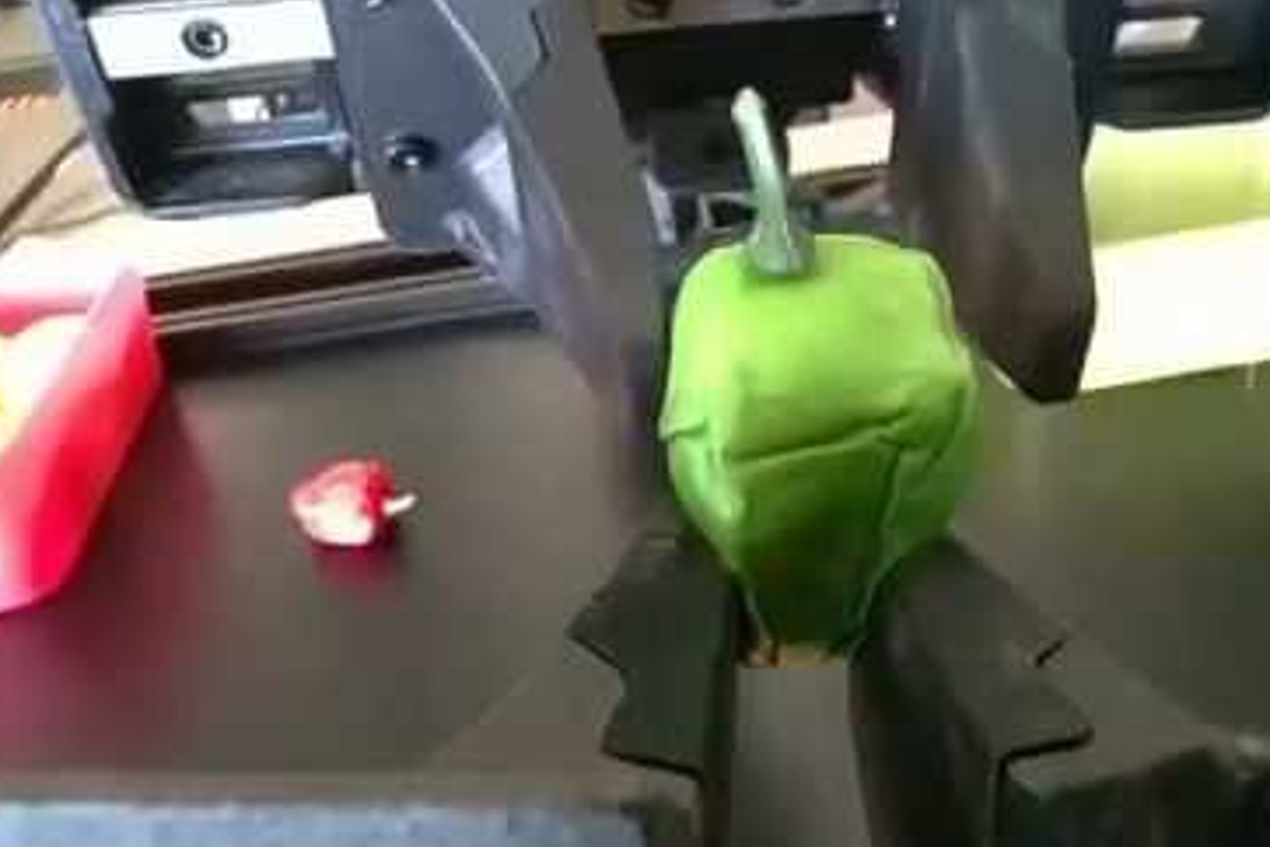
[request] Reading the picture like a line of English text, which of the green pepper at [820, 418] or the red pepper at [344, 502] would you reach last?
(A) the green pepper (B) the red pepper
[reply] (A) the green pepper
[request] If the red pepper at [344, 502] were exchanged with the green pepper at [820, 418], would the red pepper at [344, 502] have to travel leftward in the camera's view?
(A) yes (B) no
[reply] (B) no
